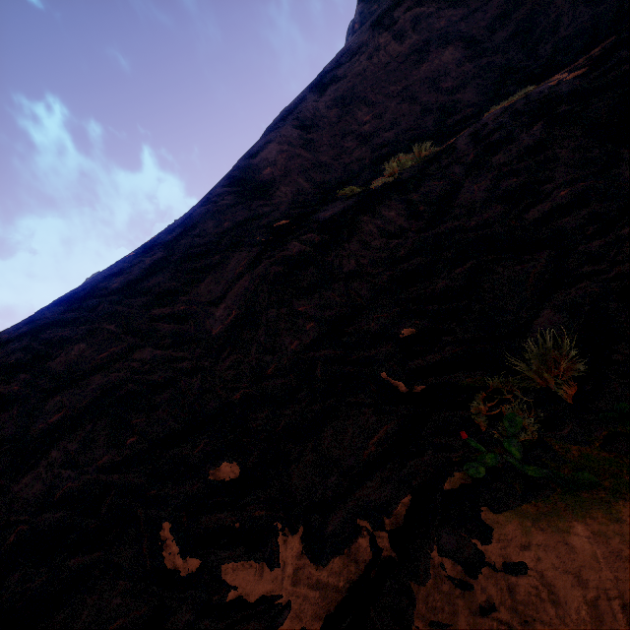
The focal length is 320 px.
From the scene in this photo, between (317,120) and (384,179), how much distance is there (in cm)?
504

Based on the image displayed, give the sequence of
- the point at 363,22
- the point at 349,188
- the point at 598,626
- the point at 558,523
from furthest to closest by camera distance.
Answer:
1. the point at 363,22
2. the point at 349,188
3. the point at 558,523
4. the point at 598,626

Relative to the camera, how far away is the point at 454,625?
2037mm

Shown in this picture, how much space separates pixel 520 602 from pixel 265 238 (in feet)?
21.5

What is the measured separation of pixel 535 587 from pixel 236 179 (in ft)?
33.5

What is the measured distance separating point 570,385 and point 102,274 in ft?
32.6

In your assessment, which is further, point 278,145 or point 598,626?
point 278,145

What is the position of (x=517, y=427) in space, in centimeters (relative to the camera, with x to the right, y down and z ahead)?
(176, 98, 275)

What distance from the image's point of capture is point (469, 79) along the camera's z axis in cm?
924

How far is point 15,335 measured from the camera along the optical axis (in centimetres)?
667

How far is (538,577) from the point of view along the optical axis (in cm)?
209

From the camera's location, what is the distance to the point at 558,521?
230 cm

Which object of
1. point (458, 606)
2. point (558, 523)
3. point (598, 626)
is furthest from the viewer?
point (558, 523)

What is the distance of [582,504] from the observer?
2.33m

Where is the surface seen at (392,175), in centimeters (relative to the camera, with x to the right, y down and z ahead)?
(182, -328, 741)

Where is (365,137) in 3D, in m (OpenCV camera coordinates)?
(1.58, -5.53, 9.80)

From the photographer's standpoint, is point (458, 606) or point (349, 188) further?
point (349, 188)

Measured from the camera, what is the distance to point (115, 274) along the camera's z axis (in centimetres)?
795

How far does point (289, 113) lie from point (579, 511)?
42.0 feet

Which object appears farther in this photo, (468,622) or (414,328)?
(414,328)

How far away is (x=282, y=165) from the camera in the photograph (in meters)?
9.70

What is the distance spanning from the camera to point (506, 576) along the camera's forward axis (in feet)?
7.06

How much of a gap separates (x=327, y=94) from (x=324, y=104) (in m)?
0.57
